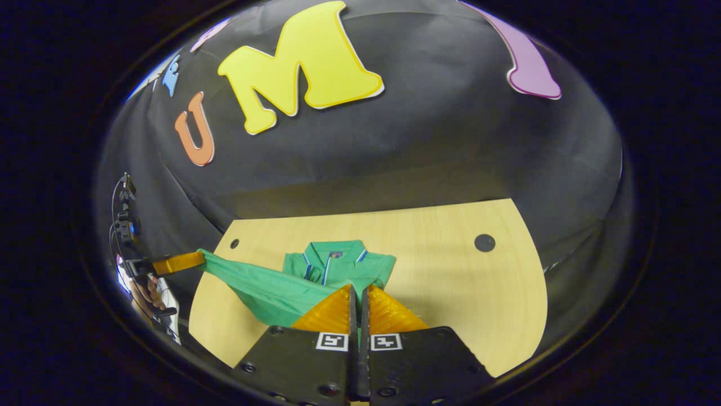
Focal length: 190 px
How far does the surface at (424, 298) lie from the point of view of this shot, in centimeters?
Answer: The camera is 30.3 centimeters from the surface at (424, 298).
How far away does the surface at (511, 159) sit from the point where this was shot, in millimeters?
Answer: The camera is 273 millimeters from the surface at (511, 159).
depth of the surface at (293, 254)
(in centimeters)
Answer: It's about 48.1 centimeters away.
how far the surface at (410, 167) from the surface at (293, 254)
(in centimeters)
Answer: I'd say 40.7 centimeters.
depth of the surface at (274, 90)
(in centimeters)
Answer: It's about 25.8 centimeters away.
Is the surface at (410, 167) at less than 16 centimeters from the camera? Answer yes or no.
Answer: No.
